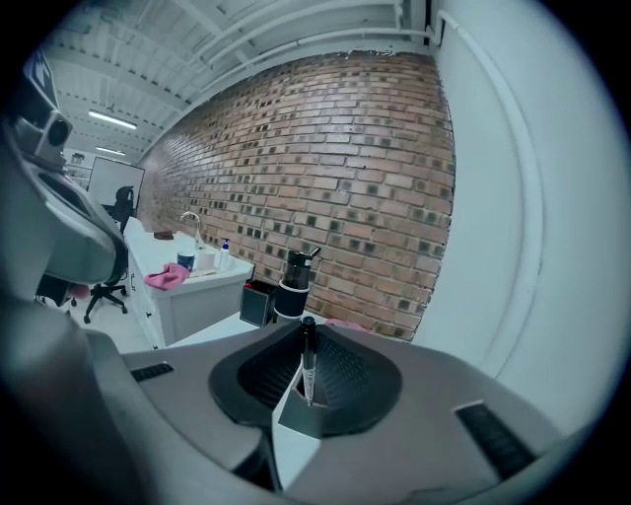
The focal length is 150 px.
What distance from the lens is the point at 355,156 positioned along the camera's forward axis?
58.2 cm

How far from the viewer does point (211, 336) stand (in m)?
0.309

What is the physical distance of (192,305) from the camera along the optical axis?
465 millimetres

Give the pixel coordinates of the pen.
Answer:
(308, 358)

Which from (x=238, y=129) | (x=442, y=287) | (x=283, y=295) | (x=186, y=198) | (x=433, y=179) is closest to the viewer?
(x=283, y=295)

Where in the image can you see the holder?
(298, 415)

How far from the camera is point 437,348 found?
334mm

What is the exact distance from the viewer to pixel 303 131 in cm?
66.1

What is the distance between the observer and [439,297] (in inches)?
17.16

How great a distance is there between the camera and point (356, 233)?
0.594 m

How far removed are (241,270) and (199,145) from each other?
53.47 inches

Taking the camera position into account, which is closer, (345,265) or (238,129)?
(345,265)

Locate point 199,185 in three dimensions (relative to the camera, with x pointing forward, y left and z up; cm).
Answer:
(97.3, 94.6, 54.5)

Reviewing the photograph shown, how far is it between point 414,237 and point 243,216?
33.91 inches

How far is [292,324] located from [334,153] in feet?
2.388

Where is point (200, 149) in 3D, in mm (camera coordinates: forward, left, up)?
(1003, 1060, 953)

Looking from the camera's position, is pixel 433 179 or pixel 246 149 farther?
pixel 246 149

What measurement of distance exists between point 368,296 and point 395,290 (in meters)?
0.114

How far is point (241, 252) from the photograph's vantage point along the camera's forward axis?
0.802 metres
